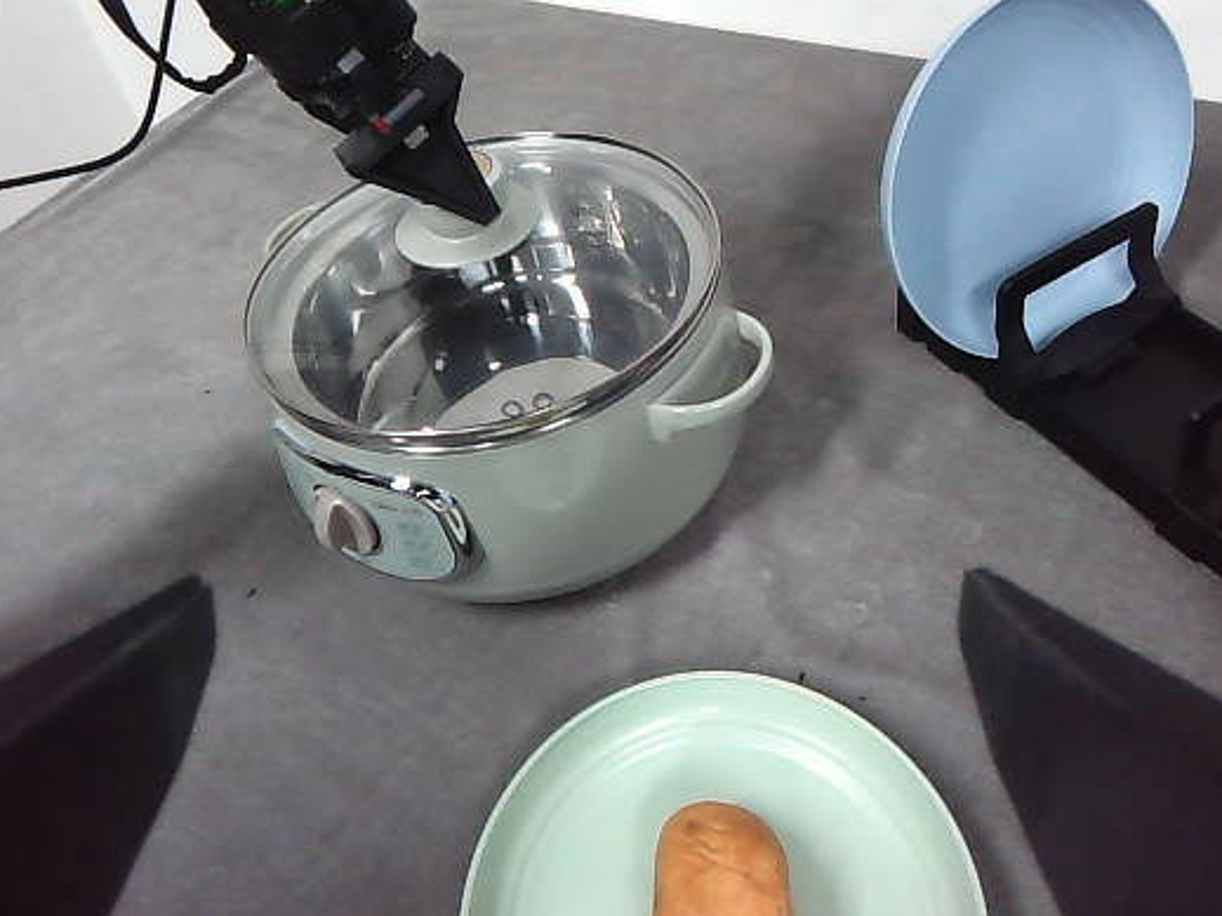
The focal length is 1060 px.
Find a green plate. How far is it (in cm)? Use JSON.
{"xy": [804, 757], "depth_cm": 46.0}
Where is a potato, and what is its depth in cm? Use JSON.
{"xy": [721, 870], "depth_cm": 39.3}
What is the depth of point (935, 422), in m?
0.589
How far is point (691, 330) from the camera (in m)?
0.486
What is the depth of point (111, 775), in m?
0.090
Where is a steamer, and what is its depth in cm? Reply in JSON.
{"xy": [521, 474], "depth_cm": 46.1}
